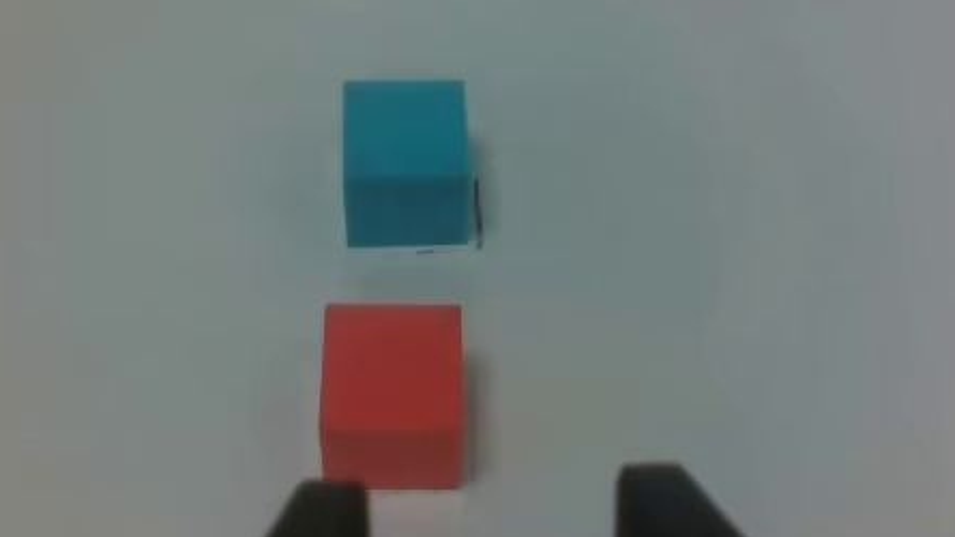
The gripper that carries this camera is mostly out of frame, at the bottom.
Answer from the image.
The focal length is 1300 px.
The off-center distance of the red block at (393, 400) from the gripper centerline is 8 mm to the left.
Moving straight along its axis, the tool tip reaches the level of the blue cube at (406, 147) after 294 mm.
For the fingertips to be even with the red block at (393, 400), the arm must advance 215 mm.
